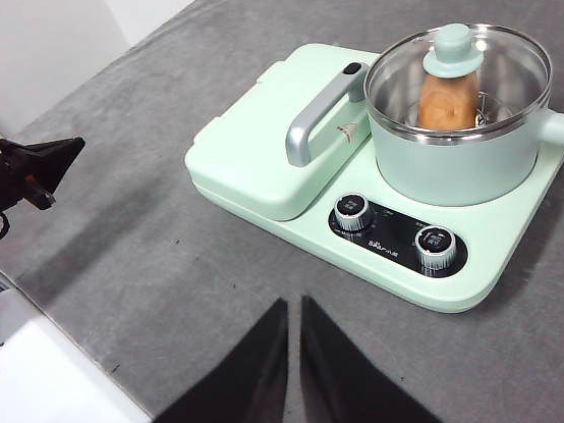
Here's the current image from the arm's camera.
### If I'm looking through this camera, how far away is the small steamer at x=457, y=158? I need it in cm. A rough figure will do. Use a full sentence.
From the look of it, the small steamer at x=457, y=158 is 37 centimeters from the camera.

### Say whether the lid at x=457, y=72 sits closer to the lens than the point at x=344, y=71 does.
Yes.

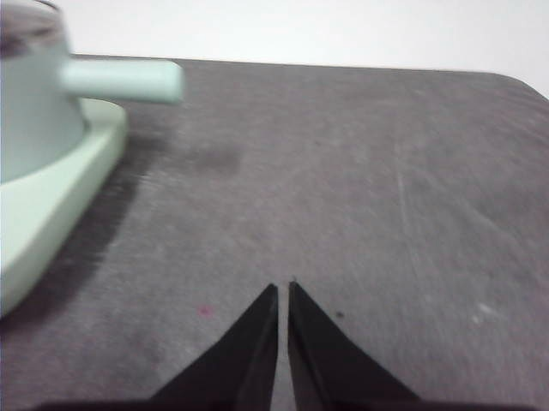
### If I'm looking through this camera, how far away is the point at x=51, y=146? I need it in cm. A rough figure will do. Use a full sentence.
From the look of it, the point at x=51, y=146 is 28 centimeters from the camera.

### Say whether the point at x=43, y=58 sits closer to the lens than the point at x=69, y=393 does.
No.

